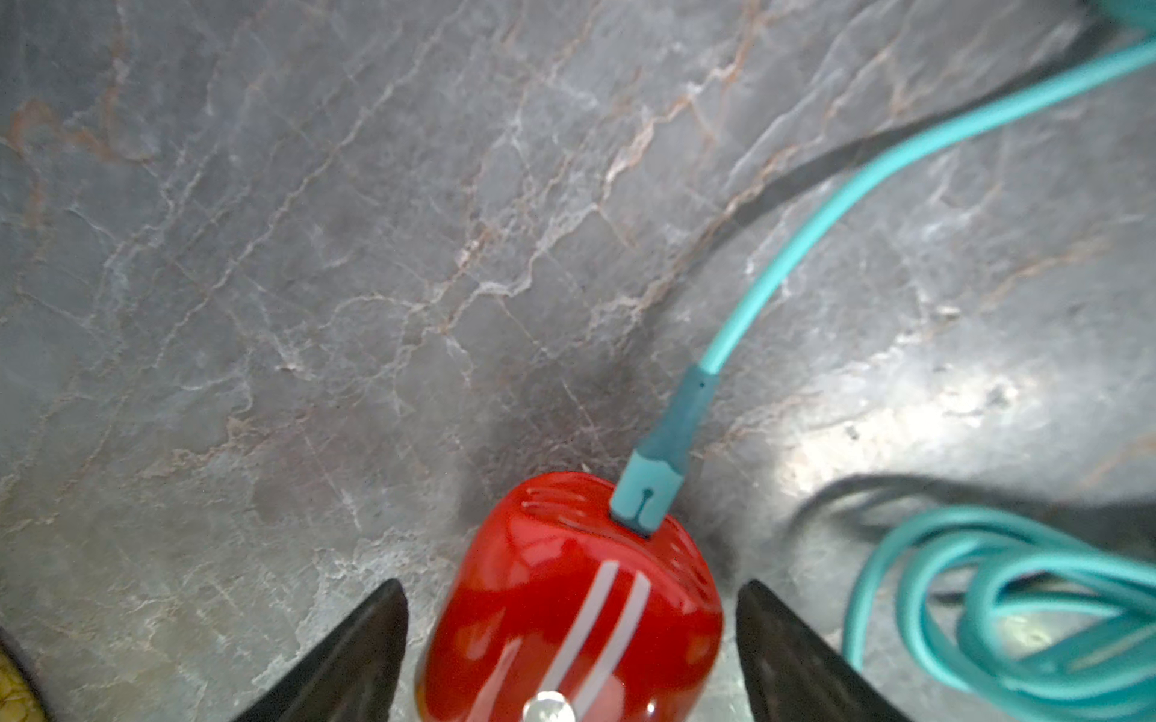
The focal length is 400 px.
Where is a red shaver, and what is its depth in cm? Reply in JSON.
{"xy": [550, 562], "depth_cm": 7.4}
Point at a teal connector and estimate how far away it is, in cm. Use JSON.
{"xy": [657, 481], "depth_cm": 7.7}
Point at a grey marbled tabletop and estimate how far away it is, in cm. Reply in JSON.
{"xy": [312, 251], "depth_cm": 9.5}
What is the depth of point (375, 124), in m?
0.086
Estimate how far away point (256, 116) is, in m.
0.089
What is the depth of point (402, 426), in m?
0.104
